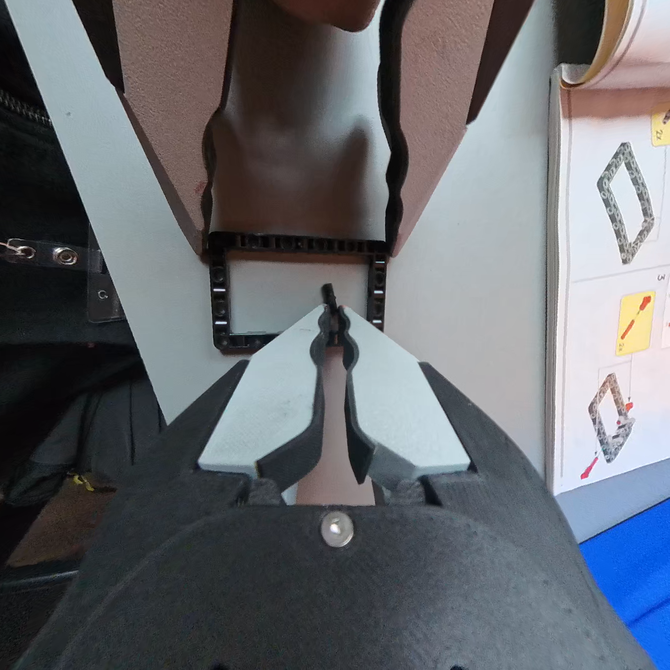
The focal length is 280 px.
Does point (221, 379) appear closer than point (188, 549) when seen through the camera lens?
No

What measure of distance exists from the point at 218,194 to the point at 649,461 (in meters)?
0.36

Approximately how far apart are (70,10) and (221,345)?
147 mm

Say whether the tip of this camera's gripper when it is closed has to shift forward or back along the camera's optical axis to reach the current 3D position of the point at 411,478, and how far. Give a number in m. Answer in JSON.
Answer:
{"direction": "back", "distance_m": 0.090}

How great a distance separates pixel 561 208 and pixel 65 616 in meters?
0.25

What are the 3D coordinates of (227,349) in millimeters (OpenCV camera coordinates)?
(-55, 8, 145)

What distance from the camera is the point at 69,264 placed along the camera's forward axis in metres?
0.15

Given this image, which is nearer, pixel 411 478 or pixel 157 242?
pixel 411 478

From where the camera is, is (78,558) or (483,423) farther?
(78,558)

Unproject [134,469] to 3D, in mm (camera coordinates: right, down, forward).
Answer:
(-45, 30, 63)

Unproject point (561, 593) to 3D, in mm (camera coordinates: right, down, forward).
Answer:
(34, 39, 43)

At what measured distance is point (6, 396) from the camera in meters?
0.17

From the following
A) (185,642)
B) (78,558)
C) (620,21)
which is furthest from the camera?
(78,558)

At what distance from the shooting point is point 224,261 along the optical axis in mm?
136

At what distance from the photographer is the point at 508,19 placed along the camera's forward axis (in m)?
0.08

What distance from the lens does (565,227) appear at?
0.17m

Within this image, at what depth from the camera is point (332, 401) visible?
16.5 centimetres

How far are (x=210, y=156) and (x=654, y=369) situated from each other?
0.31 m

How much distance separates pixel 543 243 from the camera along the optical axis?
0.581ft

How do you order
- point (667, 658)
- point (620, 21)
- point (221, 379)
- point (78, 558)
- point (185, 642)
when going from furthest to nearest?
1. point (78, 558)
2. point (667, 658)
3. point (620, 21)
4. point (221, 379)
5. point (185, 642)

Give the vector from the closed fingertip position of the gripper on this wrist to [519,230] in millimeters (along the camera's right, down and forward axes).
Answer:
(113, -50, 18)

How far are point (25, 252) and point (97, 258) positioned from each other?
0.093 ft

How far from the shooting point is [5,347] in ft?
0.49

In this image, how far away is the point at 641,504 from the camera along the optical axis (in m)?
0.24

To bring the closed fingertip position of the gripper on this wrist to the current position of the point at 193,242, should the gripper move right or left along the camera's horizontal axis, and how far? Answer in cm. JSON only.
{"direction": "left", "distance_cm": 6.1}

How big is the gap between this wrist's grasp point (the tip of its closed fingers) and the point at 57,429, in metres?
0.23

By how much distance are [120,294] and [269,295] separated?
0.07 m
